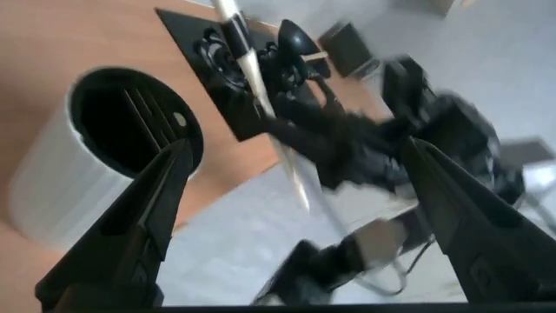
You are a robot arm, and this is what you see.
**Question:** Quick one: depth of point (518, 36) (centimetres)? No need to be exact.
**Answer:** 172cm

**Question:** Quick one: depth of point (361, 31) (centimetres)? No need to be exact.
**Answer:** 205cm

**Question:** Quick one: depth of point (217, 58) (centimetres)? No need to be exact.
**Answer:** 82cm

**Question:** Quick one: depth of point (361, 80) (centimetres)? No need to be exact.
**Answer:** 210cm

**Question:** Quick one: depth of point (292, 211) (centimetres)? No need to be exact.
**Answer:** 214cm

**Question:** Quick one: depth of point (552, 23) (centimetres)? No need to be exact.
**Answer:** 165cm

